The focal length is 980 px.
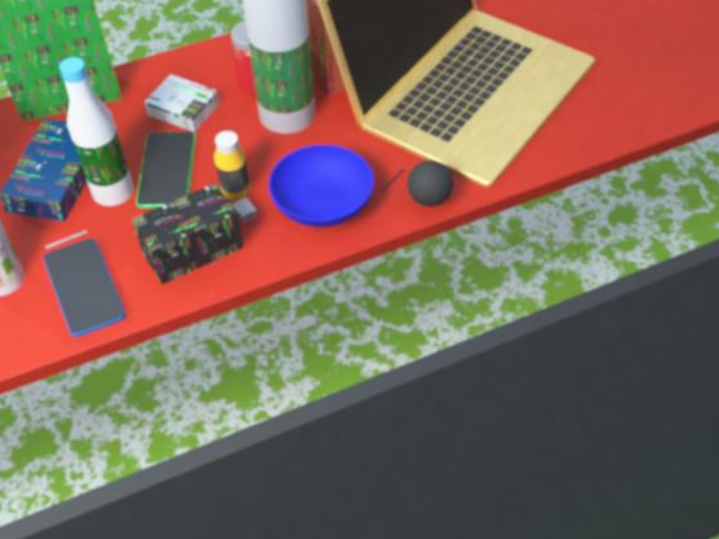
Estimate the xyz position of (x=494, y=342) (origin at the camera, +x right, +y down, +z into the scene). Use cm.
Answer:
(13.8, 7.5, 99.1)

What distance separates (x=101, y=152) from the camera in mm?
1349

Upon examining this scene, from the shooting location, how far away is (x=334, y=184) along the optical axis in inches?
56.61

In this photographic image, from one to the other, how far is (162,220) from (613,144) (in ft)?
2.243

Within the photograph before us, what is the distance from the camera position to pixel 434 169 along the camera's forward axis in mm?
1367

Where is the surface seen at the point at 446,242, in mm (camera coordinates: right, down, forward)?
(223, -68, 2506)

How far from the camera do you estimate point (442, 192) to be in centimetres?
136.9

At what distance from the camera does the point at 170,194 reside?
1428 millimetres

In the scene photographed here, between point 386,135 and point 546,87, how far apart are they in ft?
0.904

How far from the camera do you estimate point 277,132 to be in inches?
59.72

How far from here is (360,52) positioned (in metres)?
1.466

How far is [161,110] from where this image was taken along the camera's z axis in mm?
1523

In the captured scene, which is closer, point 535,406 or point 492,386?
point 492,386

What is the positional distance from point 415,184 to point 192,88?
41.3 cm

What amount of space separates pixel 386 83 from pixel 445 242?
101.6cm
